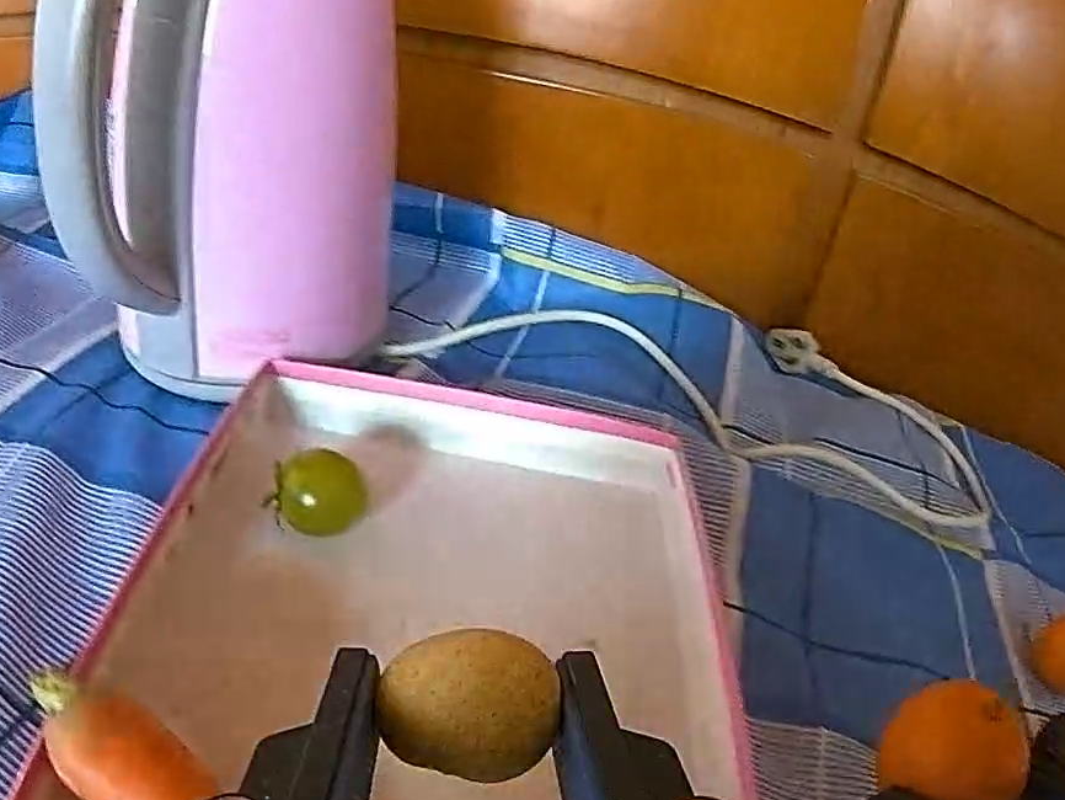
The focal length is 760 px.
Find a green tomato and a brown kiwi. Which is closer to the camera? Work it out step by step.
Green tomato: pixel (322, 492), depth: about 26.0 cm
Brown kiwi: pixel (467, 705), depth: about 10.1 cm
Compare the depths: 10.1 < 26.0
Answer: brown kiwi
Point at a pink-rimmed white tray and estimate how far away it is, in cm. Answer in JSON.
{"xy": [664, 552], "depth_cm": 29.2}
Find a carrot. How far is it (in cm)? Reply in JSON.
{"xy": [123, 767], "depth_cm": 15.1}
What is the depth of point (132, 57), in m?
0.242
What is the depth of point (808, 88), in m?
0.390
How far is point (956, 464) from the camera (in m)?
0.412
